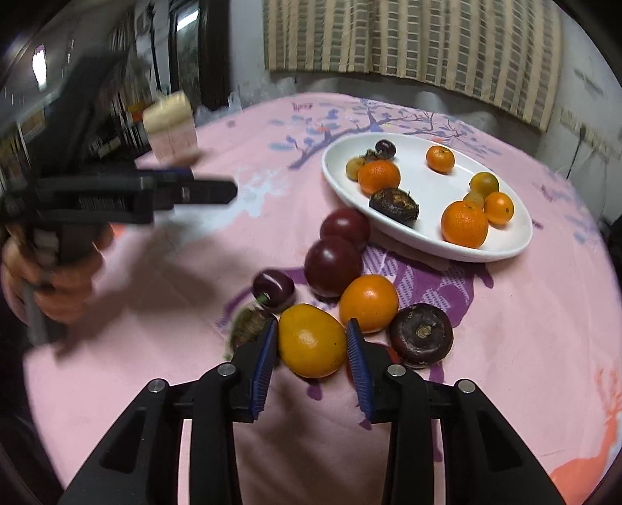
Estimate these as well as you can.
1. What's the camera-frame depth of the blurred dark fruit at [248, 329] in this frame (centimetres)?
13.3 cm
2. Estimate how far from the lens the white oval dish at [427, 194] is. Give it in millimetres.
249 mm
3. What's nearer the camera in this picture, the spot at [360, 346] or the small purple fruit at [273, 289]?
The spot at [360, 346]
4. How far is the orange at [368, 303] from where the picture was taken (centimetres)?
13.2 cm
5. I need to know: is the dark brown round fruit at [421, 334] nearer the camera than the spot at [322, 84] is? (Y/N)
Y
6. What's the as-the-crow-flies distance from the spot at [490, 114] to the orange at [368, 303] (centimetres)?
110.3 cm
